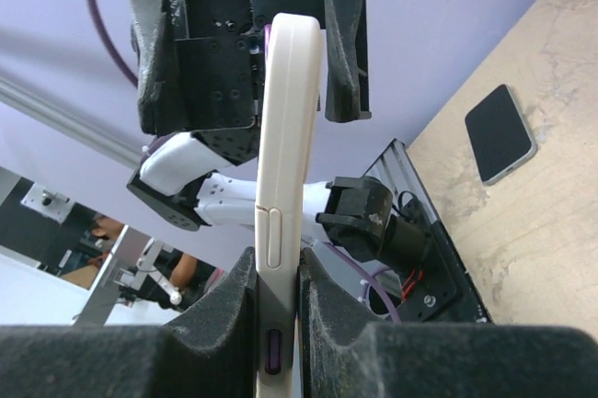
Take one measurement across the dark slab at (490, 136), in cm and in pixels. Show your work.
True span ≈ 7.5 cm
Edges: (471, 145), (525, 121)
Span in the image = √((525 - 471)² + (145 - 121)²) = 59 px
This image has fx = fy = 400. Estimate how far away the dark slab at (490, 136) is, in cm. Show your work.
Distance from the camera = focal length · true span / span in the image = 400 · 7.5 / 59 = 50.8 cm
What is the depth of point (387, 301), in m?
0.517
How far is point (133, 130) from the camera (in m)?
0.763
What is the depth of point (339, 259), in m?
0.712
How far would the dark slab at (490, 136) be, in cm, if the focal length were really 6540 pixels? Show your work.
Distance from the camera = focal length · true span / span in the image = 6540 · 7.5 / 59 = 831.4 cm
